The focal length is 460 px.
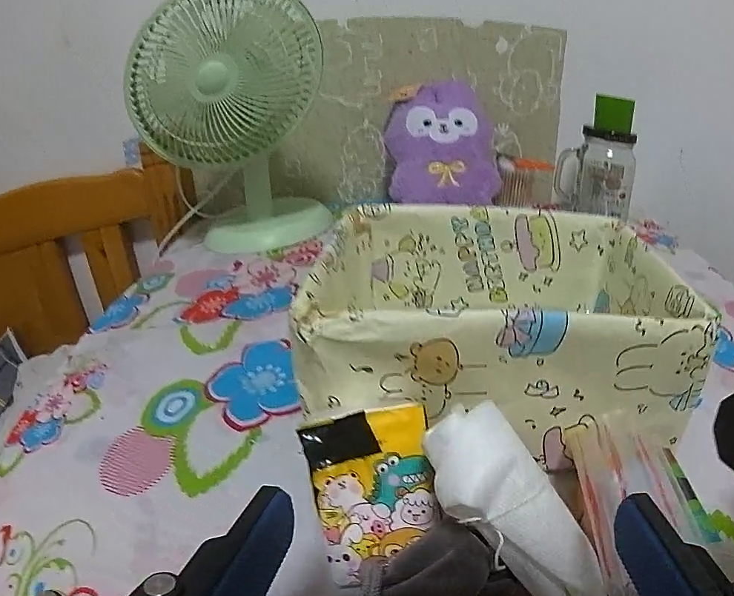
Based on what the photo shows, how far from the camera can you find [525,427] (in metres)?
0.197

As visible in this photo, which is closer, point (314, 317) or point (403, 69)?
point (314, 317)

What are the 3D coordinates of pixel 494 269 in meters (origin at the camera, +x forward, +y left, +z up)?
(0.314, -0.089, 0.021)

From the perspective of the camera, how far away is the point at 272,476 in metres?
0.233

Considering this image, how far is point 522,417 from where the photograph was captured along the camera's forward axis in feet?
0.636

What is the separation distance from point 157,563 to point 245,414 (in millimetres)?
115

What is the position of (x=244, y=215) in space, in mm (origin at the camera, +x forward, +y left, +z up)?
(596, 167, 114)

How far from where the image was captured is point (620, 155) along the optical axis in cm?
49.0

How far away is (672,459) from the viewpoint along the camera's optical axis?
0.568ft

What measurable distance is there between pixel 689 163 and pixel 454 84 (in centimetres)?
42.1

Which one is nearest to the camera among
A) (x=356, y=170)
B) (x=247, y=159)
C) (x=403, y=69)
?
(x=247, y=159)

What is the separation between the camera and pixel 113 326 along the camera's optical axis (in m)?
0.406

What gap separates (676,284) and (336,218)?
478mm

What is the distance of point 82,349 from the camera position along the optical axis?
0.373 meters

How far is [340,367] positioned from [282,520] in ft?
0.288

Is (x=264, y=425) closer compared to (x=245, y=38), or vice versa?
(x=264, y=425)

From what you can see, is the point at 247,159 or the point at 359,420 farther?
the point at 247,159

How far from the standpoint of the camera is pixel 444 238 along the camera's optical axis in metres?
0.311

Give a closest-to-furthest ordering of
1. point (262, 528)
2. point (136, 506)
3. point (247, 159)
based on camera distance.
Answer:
point (262, 528) < point (136, 506) < point (247, 159)

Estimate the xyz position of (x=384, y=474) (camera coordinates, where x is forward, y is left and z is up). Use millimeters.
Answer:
(166, -5, -67)

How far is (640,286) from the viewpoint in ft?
0.785

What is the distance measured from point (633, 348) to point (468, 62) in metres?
0.555

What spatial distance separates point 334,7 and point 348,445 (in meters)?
0.616
